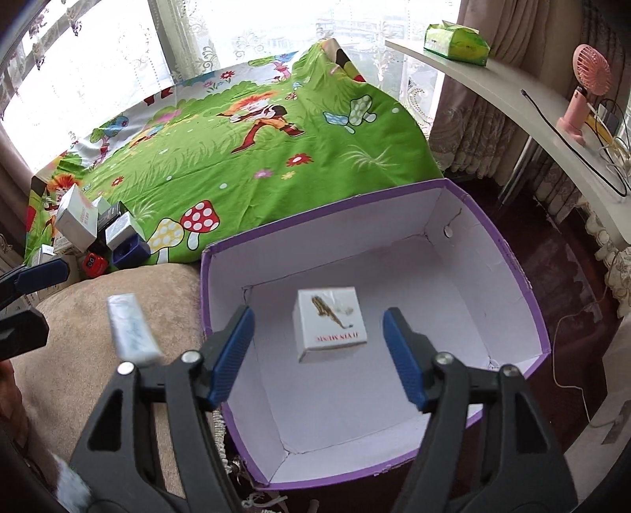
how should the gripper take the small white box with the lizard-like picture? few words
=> Pinch opposite sides gently, don't crush it
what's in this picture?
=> A gripper with blue-padded fingers is over a purple-edged white bin holding a small white box, with a green cartoon cloth and a pile of small items behind it and a pink fan on a shelf to the right.
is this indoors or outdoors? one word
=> Indoors
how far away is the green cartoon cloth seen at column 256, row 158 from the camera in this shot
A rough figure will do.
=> 0.33 meters
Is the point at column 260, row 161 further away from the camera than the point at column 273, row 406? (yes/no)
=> yes
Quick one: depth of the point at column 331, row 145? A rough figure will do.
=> 0.31 meters
